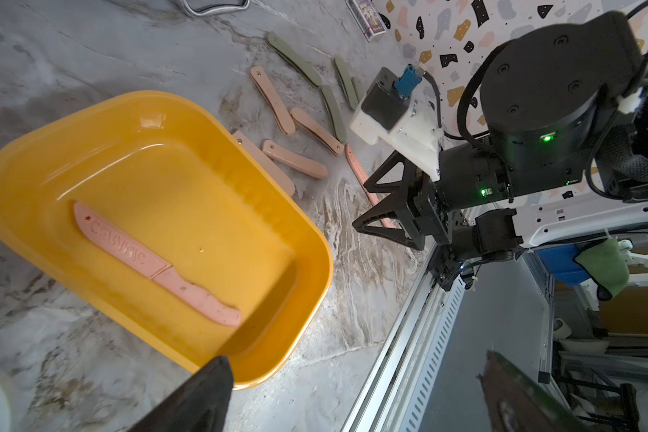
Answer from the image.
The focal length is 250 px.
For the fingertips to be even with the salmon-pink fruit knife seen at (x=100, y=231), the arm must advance 13.1 centimetres.
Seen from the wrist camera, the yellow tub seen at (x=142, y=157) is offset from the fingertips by 21.2 centimetres left.
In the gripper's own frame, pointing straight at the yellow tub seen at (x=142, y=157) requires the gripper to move up.
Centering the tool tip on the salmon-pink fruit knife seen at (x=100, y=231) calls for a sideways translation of 22.1 centimetres left.
